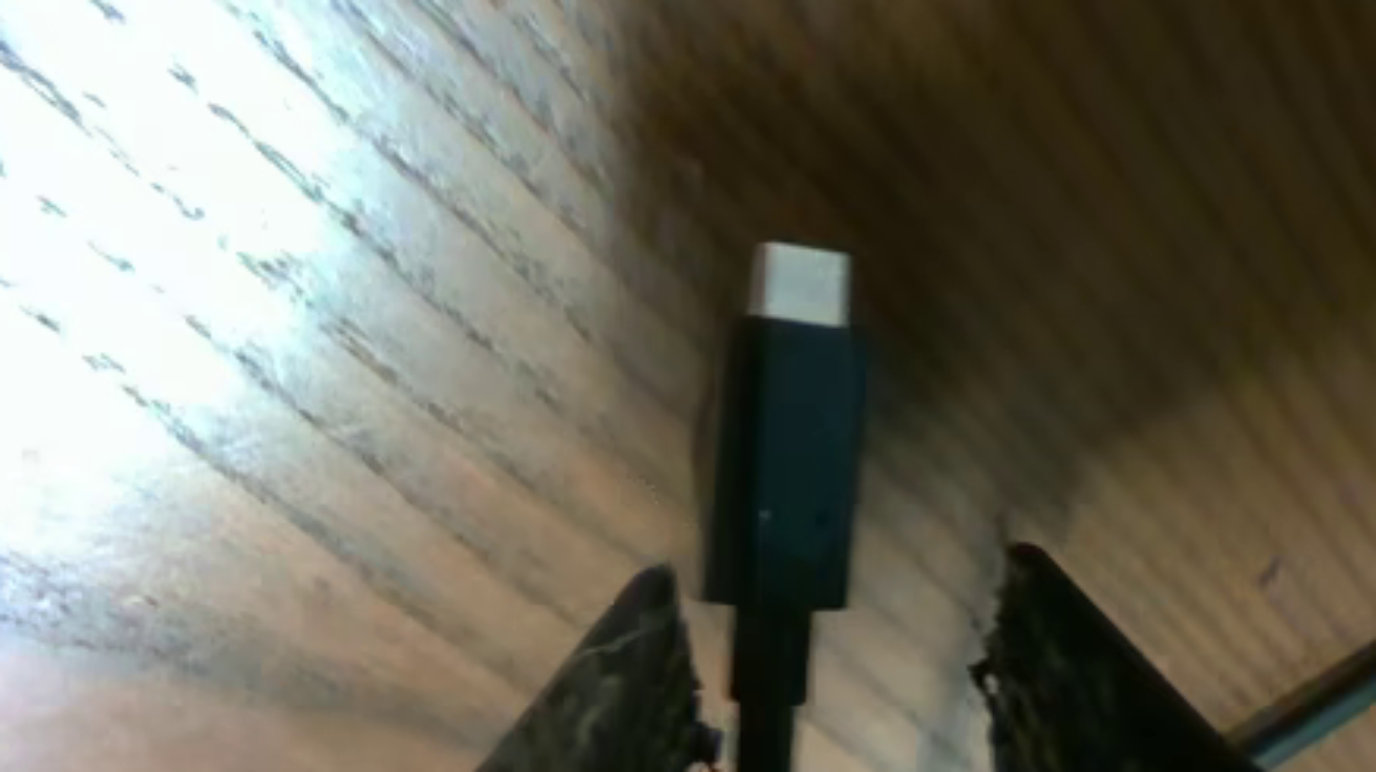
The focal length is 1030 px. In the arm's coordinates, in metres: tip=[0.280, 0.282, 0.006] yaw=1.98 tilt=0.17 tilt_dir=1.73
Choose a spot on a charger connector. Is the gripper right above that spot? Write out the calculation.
Charger connector: pixel (788, 455)
Where the gripper would land: (804, 635)
Offset right in the image ≈ -0.001 m
Offset up in the image ≈ 0.019 m
Image right, in the arm's axes = (cos(yaw), sin(yaw)) = (cos(1.98), sin(1.98)) = (-0.398, 0.917)
Image up, in the arm's axes = (-sin(yaw), cos(yaw)) = (-0.917, -0.398)
Move = offset right * image right + offset up * image up = -0.001 * (-0.398, 0.917) + 0.019 * (-0.917, -0.398) = (-0.017, -0.008) m
New position = tip + move = (0.280, 0.282) + (-0.017, -0.008) = (0.263, 0.274) m
Length of the move = sqrt((-0.017)^2 + (-0.008)^2) = 0.019 m
Lined up (within 0.02 m)? 0.019 < 0.02, so yes
